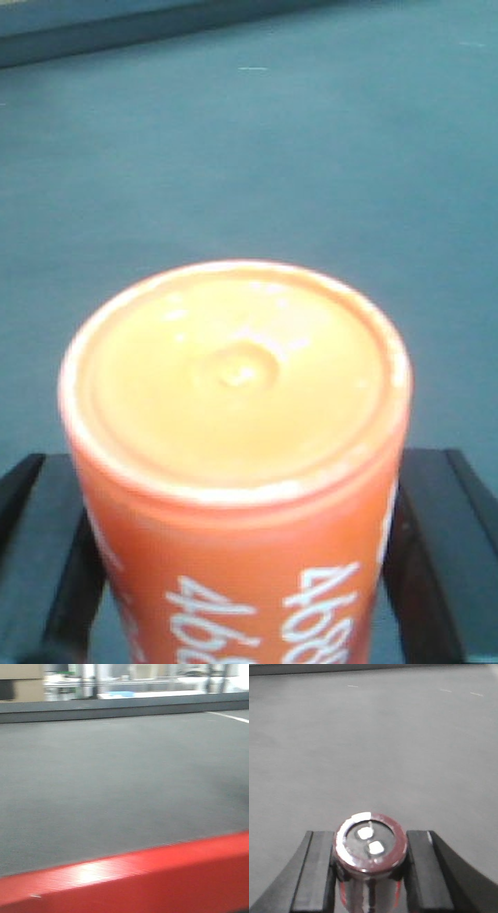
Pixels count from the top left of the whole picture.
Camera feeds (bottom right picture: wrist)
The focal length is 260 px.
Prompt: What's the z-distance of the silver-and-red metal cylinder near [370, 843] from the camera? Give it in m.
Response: 0.10 m, roughly.

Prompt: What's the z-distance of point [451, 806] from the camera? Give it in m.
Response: 0.53 m, roughly.

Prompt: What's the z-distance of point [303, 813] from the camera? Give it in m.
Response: 0.54 m, roughly.

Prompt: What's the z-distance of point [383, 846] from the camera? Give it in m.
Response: 0.10 m, roughly.

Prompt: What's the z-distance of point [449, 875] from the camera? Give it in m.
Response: 0.08 m, roughly.

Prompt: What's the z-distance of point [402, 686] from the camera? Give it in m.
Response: 0.87 m, roughly.

